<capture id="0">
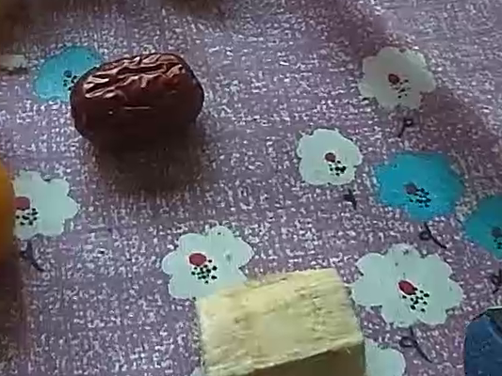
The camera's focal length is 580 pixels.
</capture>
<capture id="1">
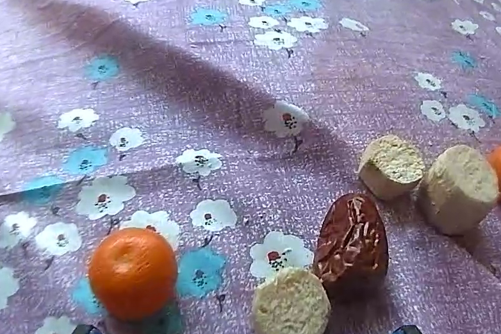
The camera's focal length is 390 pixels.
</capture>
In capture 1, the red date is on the right.
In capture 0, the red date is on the left.
